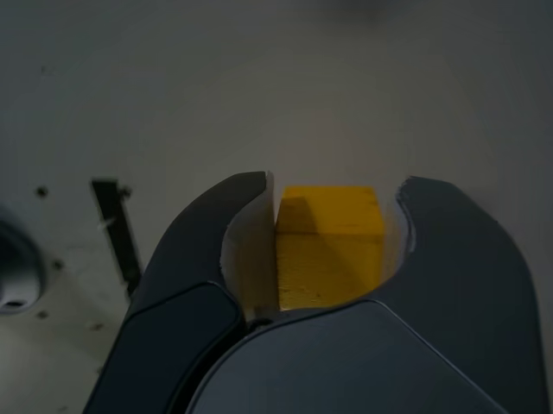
[INFO] the spot at (129,356) range from camera: 6.4 centimetres
[INFO] greater camera distance (the spot at (301,251), the spot at (136,60)): the spot at (136,60)
[INFO] distant one of the spot at (276,178), the spot at (327,63): the spot at (276,178)
